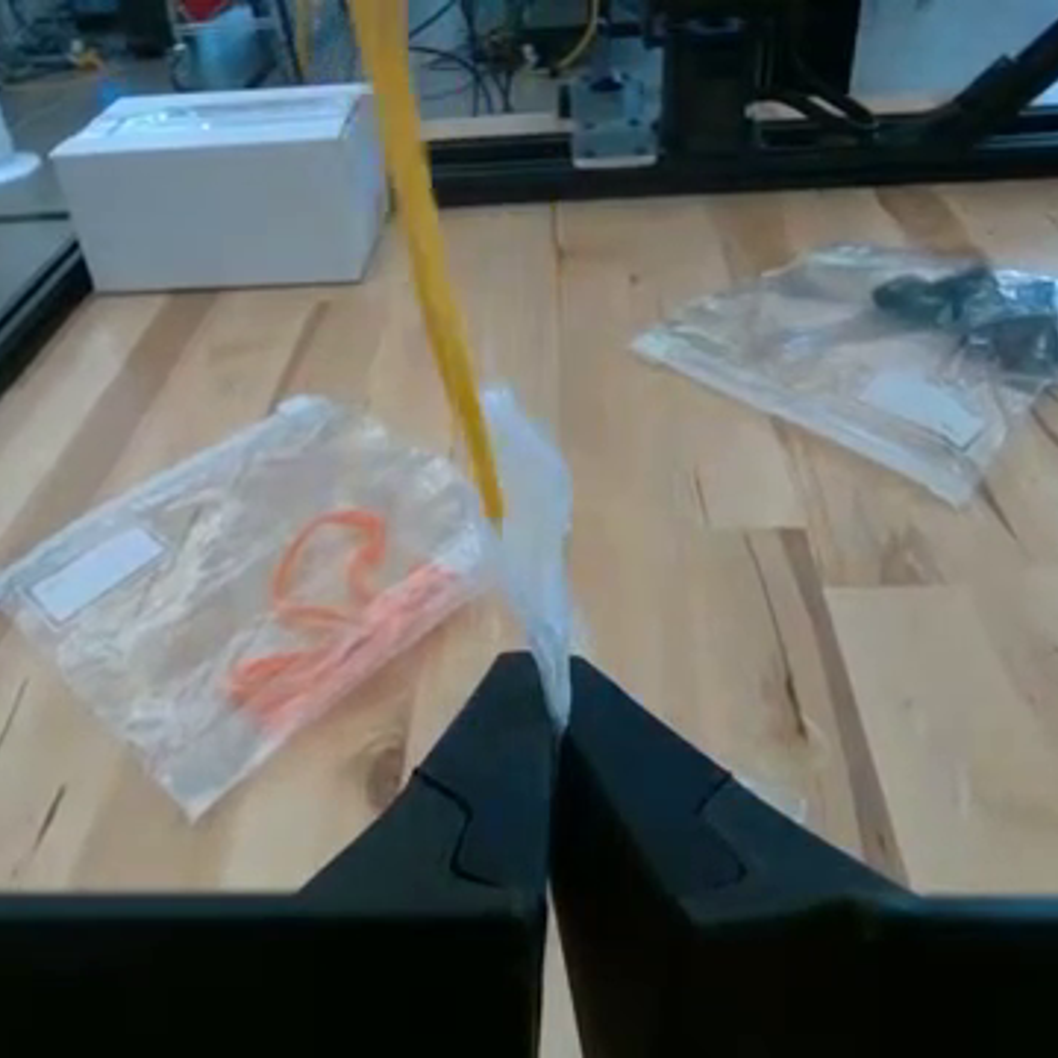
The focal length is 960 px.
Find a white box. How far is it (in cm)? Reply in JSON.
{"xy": [224, 180], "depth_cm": 49.1}
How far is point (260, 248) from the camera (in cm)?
51.4
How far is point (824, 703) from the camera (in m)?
0.28
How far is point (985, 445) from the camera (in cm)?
35.5
